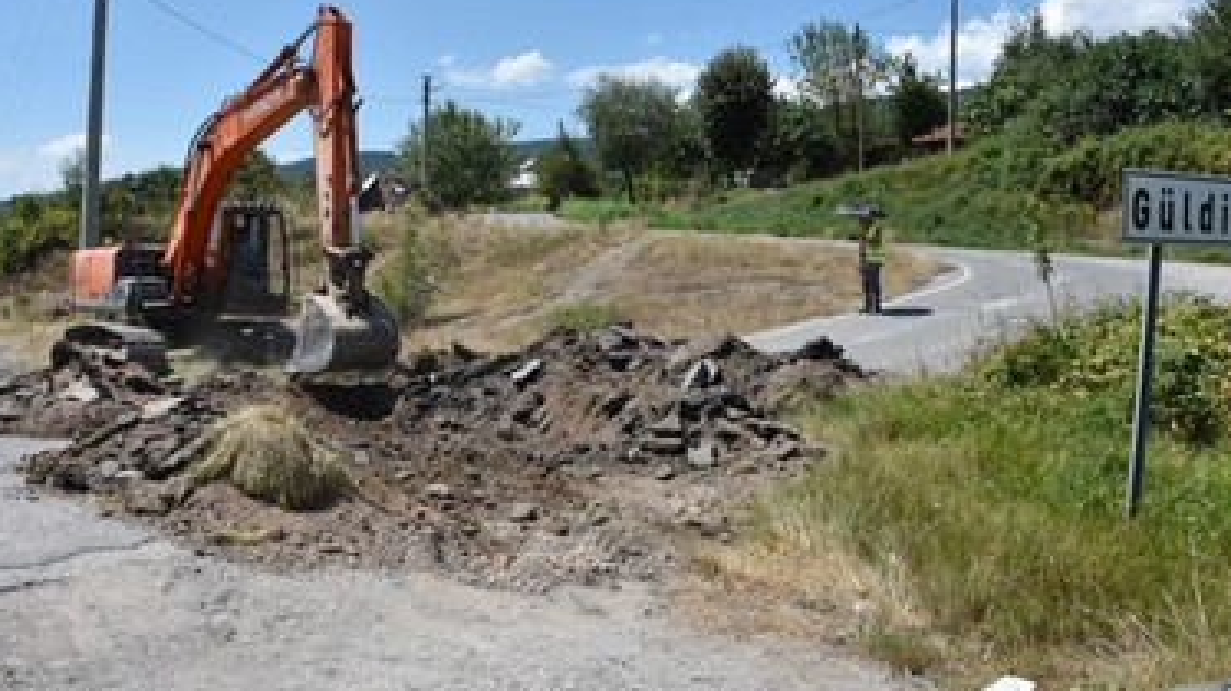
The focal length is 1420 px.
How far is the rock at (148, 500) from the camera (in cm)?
911.7
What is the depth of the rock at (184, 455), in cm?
974.2
